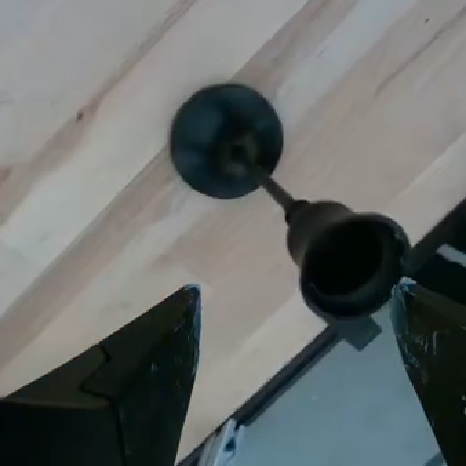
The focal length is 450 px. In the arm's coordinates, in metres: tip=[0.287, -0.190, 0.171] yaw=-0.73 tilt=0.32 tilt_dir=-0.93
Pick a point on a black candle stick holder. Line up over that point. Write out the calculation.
Black candle stick holder: at (348, 244)
Where the gripper would land: (181, 144)
Offset right in the image ≈ 0.024 m
Offset up in the image ≈ 0.004 m
Image right, in the arm's axes = (cos(yaw), sin(yaw)) = (cos(-0.73), sin(-0.73)) = (0.745, -0.667)
Image up, in the arm's axes = (-sin(yaw), cos(yaw)) = (0.667, 0.745)
Move = offset right × image right + offset up × image up = 0.024 × (0.745, -0.667) + 0.004 × (0.667, 0.745) = (0.021, -0.013) m
Target = tip + move = (0.287, -0.190) + (0.021, -0.013) = (0.308, -0.203) m
Distance to move = √(0.021² + (-0.013)²) = 0.025 m
Lined up before moving (within 0.02 m)? 0.025 ≥ 0.02, so no
